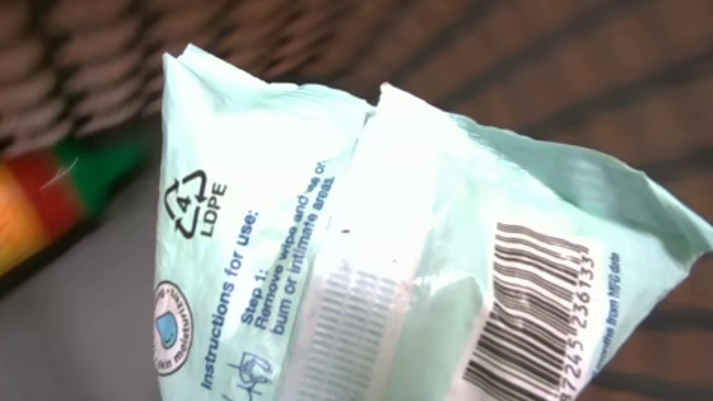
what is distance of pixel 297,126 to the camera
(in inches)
2.9 inches

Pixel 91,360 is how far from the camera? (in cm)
24.1 centimeters

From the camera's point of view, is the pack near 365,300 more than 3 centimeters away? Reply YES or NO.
YES

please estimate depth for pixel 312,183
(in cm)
6.9 centimeters

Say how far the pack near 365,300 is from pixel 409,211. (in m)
0.014 meters

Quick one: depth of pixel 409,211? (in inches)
2.7 inches

